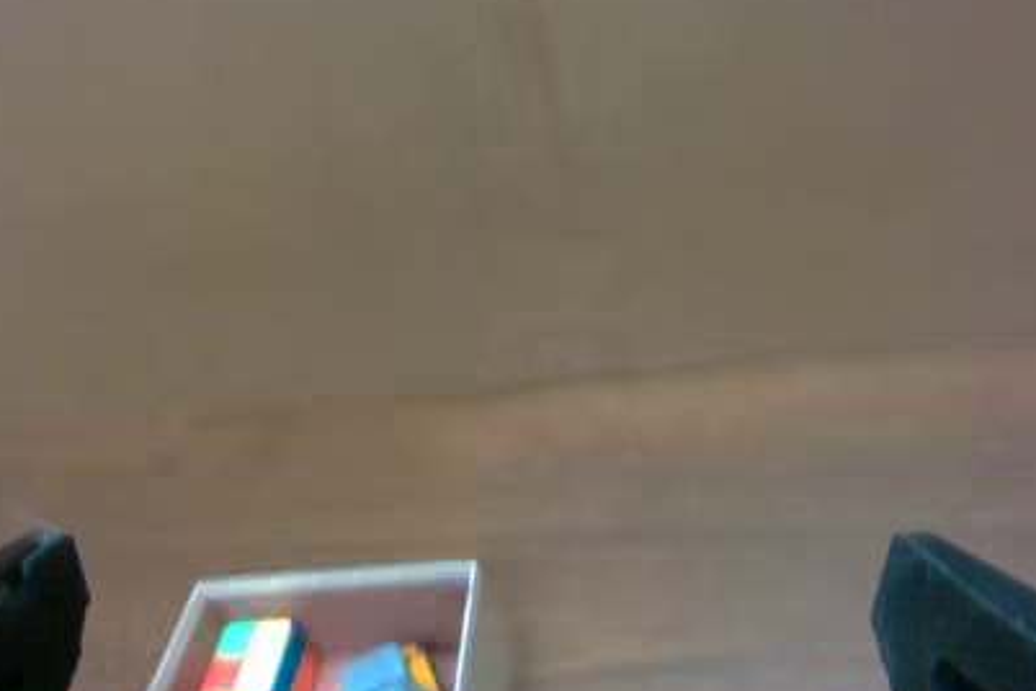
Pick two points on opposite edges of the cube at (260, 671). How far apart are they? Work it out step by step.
Actual size ≈ 6.7 cm
Edge pixels: (210, 669), (316, 674)
Size in pixels = √((316 − 210)² + (674 − 669)²) = 106 px
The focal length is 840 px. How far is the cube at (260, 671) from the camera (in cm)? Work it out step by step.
Distance from the camera = focal length × actual size / size in pixels = 840 × 6.7 / 106 = 53.1 cm
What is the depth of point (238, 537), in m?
0.703
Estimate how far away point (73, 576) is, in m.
0.096
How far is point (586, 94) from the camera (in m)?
0.575
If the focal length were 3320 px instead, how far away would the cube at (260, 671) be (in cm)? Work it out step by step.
Distance from the camera = focal length × actual size / size in pixels = 3320 × 6.7 / 106 = 209.8 cm
